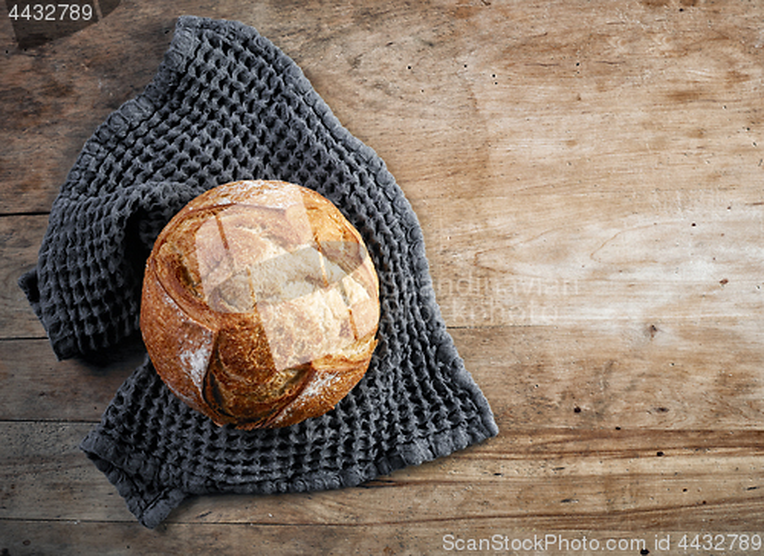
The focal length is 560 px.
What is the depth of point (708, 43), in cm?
58.4
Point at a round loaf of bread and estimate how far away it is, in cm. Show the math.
Location: (260, 304)
Opposite edges: (248, 182), (269, 426)
Span in the image = sqrt((269 - 248)**2 + (426 - 182)**2) = 245 px
Real span ~ 19.7 cm
Distance from the camera = focal length * real span / span in the image = 560 * 19.7 / 245 = 45.0 cm
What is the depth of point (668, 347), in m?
0.587
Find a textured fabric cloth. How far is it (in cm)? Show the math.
Location: (185, 159)
Opposite edges: (148, 86), (341, 484)
Span in the image = sqrt((341 - 148)**2 + (484 - 86)**2) = 442 px
Real span ~ 44.4 cm
Distance from the camera = focal length * real span / span in the image = 560 * 44.4 / 442 = 56.3 cm
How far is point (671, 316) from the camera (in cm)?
58.6
